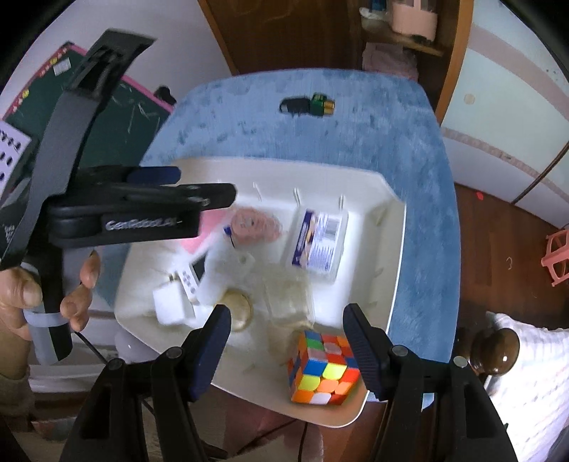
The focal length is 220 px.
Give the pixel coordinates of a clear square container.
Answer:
[288, 297]

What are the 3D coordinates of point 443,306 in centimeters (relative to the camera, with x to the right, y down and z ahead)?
(19.4, 6.9, 21.8)

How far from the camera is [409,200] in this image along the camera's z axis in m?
0.267

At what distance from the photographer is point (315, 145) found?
32.5cm

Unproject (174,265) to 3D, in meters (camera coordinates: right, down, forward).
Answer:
(-0.176, 0.022, 0.308)

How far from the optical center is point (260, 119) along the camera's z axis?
37.0 cm

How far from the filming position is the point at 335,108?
34.6 cm

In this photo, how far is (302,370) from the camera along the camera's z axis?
16.9cm

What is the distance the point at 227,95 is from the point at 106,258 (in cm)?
47.6

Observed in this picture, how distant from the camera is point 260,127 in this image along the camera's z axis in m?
0.363

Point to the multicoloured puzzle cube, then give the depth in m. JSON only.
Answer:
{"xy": [324, 368], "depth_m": 0.163}

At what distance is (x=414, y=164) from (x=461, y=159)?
83.8 centimetres

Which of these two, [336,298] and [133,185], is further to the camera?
[336,298]

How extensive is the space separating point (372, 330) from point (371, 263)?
180 mm

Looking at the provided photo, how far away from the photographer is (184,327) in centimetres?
27.5

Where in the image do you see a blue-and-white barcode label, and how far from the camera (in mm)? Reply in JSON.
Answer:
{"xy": [318, 245], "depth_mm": 240}

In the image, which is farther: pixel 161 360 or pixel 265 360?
pixel 265 360

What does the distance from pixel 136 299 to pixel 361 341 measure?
29.8 centimetres

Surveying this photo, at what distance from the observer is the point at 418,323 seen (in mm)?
220

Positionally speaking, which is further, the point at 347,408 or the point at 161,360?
the point at 347,408
